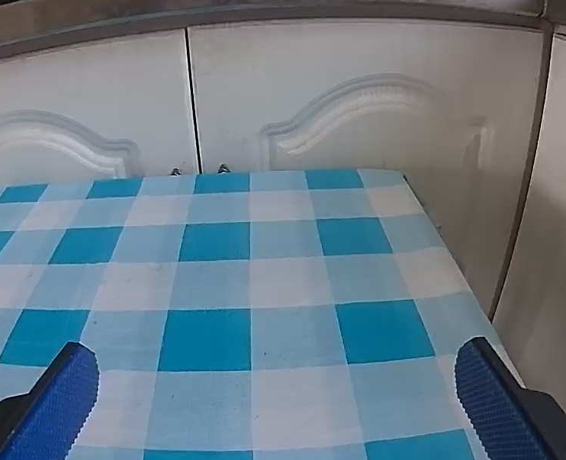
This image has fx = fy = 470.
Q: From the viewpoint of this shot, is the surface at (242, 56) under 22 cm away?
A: Nope.
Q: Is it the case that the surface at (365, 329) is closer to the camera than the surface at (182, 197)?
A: Yep.
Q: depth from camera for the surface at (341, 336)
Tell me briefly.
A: 29.2 cm from the camera.
